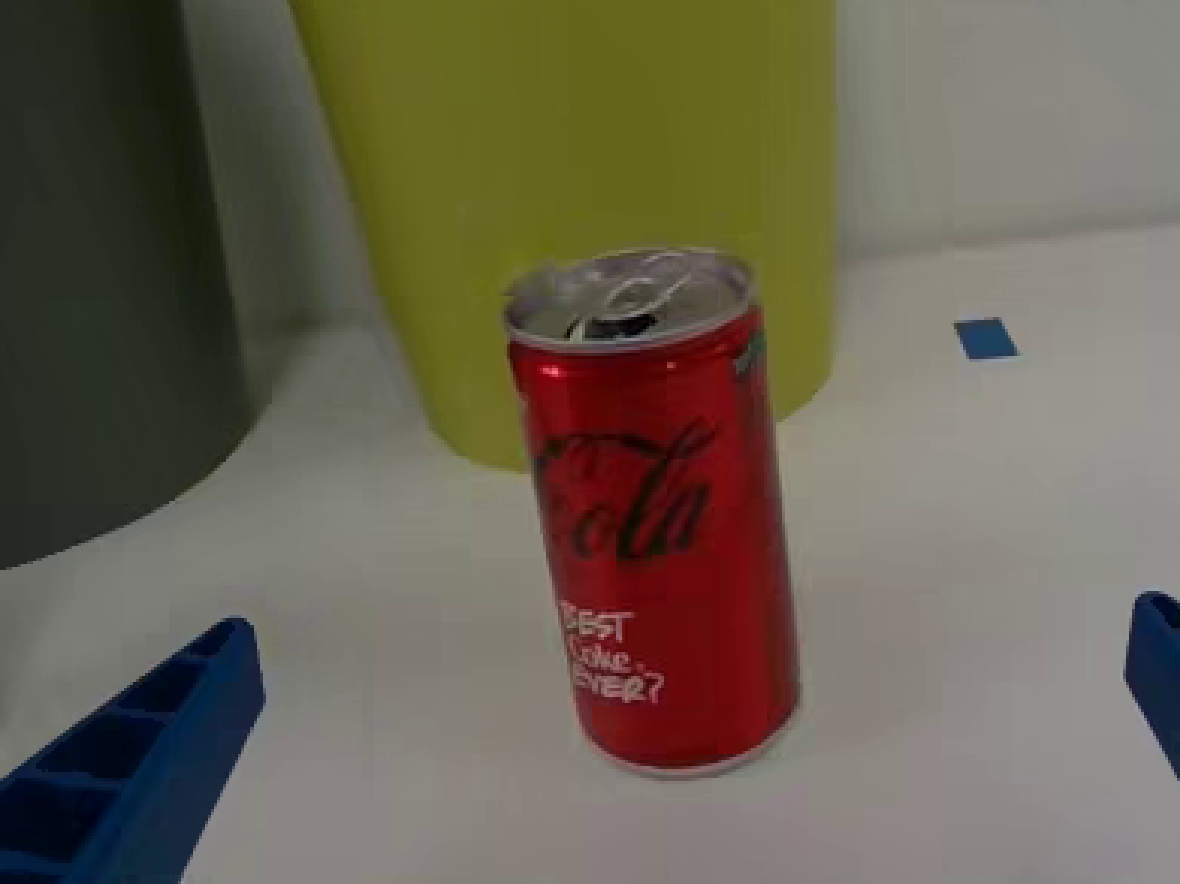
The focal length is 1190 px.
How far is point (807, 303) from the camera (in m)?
0.41
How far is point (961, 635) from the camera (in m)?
0.29
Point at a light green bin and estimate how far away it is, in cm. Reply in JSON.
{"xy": [553, 46], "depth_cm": 33.1}
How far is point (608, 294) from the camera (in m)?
0.24
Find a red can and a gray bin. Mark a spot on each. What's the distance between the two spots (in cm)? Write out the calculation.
Red can: at (656, 508), depth ≈ 22.6 cm
Gray bin: at (76, 179), depth ≈ 35.9 cm
Gap in the image plane ≈ 19.7 cm
Depth gap = 35.9 - 22.6 = 13.3 cm
Straight-line distance = sqrt(gap in the image plane^2 + depth gap^2) = sqrt(19.7^2 + 13.3^2) = 23.8 cm
